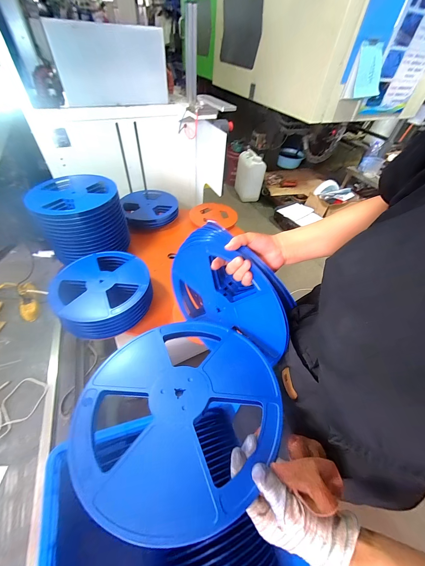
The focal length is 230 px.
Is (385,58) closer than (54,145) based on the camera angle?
No

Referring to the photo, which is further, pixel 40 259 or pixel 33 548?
pixel 40 259

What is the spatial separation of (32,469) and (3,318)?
0.561 metres

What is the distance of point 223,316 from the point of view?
0.510 metres

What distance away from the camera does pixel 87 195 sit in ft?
2.929

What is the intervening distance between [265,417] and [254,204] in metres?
2.395

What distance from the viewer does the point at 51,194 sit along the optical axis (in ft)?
2.867

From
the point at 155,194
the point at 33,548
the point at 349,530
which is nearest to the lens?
the point at 349,530

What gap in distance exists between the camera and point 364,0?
127.2 cm

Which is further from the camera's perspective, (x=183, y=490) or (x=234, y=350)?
(x=234, y=350)

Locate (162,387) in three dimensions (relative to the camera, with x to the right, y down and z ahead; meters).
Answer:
(-0.084, 0.175, 0.379)

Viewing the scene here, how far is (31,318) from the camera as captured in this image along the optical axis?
2.858ft

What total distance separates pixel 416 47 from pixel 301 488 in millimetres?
2753

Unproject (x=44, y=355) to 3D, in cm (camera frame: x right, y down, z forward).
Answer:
(-59.1, 25.4, 79.7)

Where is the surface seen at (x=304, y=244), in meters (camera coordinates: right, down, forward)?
(0.164, -0.070, 0.404)

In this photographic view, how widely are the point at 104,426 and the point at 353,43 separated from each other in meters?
2.441

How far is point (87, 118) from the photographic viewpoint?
106.0 centimetres

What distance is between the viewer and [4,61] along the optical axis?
0.865 meters

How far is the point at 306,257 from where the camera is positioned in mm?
414

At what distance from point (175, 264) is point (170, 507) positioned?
42.3 centimetres

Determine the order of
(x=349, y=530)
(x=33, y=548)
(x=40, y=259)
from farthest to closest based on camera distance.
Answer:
(x=40, y=259) → (x=33, y=548) → (x=349, y=530)

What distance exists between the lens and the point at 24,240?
5.694 ft

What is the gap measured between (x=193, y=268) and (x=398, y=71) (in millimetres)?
2458
